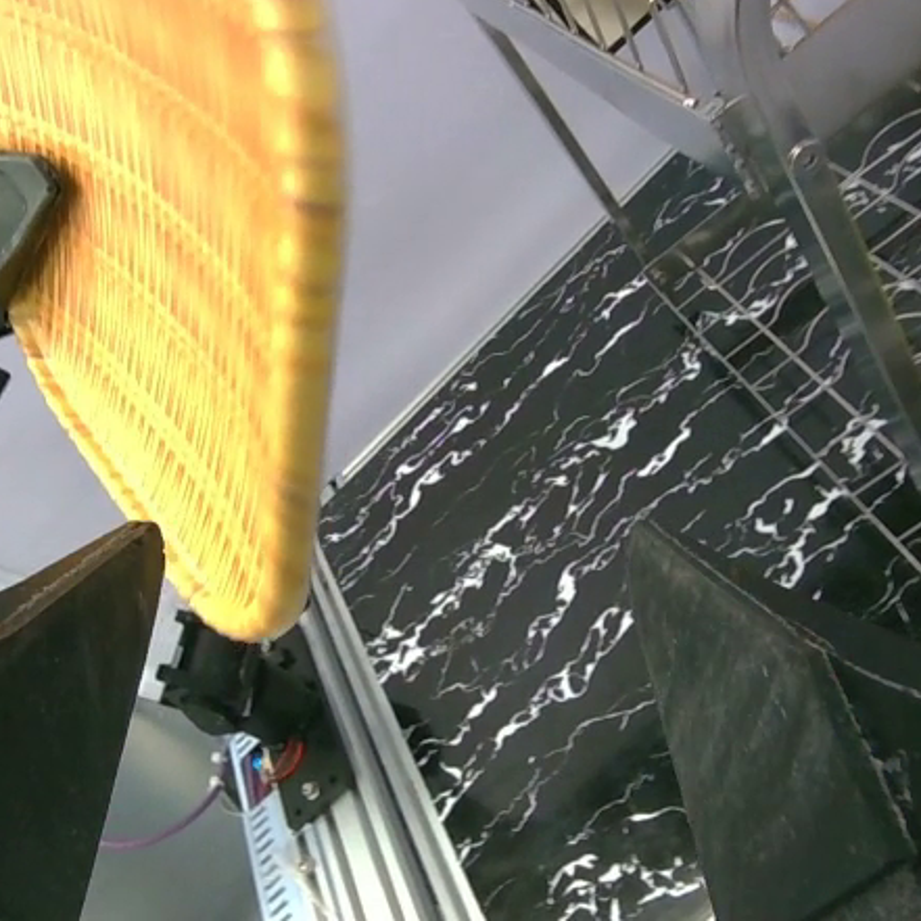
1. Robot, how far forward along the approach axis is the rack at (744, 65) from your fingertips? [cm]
10.3 cm
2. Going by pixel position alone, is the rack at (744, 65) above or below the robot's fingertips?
above
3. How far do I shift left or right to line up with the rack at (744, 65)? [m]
0.081 m to the right
